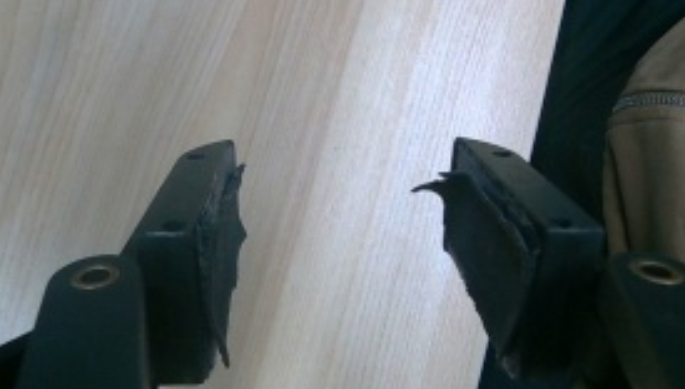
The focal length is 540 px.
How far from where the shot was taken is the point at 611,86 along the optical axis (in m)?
0.324

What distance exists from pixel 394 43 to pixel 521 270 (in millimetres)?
156

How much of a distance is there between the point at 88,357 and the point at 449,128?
183 millimetres

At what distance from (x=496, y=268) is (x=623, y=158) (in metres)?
0.225

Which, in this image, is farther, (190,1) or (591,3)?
(591,3)

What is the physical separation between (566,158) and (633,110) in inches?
1.74

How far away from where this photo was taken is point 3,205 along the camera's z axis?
19.3cm

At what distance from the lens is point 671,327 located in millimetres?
66

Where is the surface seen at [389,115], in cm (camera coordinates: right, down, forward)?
(1.9, -3.1, 21.8)

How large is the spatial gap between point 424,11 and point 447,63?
0.078 ft

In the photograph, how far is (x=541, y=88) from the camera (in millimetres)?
229

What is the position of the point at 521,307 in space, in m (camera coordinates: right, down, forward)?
(0.027, 0.017, 0.083)

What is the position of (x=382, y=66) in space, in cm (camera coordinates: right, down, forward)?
(1.6, -5.2, 22.0)

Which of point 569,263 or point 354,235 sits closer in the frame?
point 569,263

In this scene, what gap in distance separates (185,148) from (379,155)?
7.6 cm

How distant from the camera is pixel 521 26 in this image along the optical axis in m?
0.231

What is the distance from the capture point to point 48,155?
7.76 inches

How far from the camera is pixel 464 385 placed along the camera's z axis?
0.693 feet

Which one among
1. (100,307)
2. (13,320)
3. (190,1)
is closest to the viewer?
(100,307)

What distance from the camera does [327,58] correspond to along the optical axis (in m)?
0.217

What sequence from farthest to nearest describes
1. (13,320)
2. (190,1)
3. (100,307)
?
1. (190,1)
2. (13,320)
3. (100,307)

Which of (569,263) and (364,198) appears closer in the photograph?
(569,263)

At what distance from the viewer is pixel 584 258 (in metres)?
0.080
